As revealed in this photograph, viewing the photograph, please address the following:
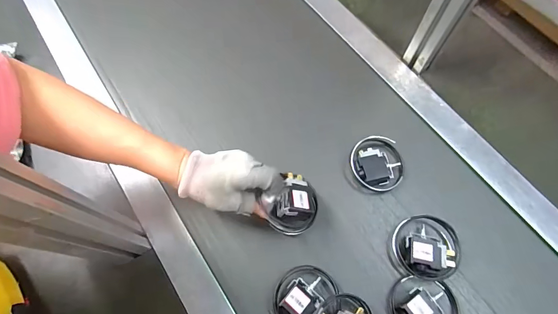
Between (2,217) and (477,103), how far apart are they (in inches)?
23.90

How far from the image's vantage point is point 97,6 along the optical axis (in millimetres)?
1452

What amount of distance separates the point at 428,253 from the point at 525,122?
0.277 metres

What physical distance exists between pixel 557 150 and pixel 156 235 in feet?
1.928

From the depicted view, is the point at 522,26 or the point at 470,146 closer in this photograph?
the point at 470,146

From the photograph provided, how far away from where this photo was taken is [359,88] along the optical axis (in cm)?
56.7

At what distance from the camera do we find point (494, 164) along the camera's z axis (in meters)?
0.469

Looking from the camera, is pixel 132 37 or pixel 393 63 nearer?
pixel 393 63

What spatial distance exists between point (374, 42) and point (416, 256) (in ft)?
1.187

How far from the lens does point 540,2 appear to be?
4.361 ft

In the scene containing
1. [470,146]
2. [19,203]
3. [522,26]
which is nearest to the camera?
[19,203]

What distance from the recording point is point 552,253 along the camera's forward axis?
42.4cm

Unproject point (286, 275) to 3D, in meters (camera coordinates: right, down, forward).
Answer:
(0.010, 0.152, 0.410)

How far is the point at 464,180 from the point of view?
18.66 inches

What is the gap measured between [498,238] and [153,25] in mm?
1586

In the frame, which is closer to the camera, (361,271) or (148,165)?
(148,165)

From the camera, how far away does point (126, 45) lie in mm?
1590

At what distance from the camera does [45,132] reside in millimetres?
323

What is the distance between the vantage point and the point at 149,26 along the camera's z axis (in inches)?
60.28

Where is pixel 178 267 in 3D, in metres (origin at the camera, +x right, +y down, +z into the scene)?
(-0.130, 0.143, 0.417)

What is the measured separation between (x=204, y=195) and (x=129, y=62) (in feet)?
5.081

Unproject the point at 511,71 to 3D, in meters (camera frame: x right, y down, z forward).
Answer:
(0.397, -0.145, 0.548)

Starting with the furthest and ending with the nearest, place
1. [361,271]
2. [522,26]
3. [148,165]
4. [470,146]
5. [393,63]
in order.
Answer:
[522,26]
[393,63]
[470,146]
[361,271]
[148,165]
